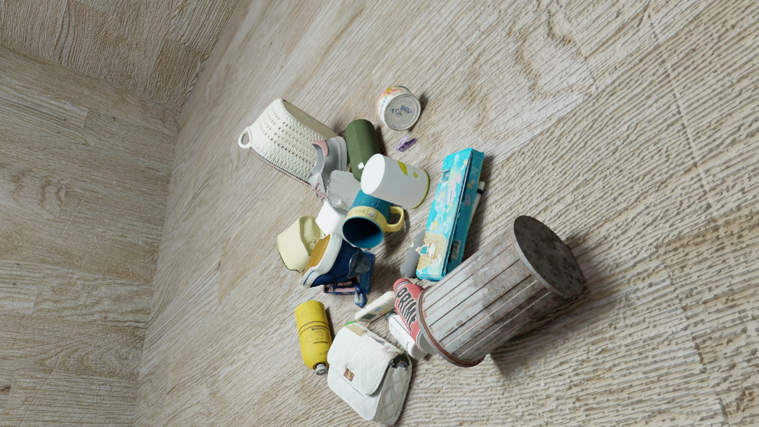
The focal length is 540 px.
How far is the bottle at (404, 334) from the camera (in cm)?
95.7
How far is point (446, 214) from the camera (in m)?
0.903
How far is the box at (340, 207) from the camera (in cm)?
119.2
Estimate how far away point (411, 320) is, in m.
0.888
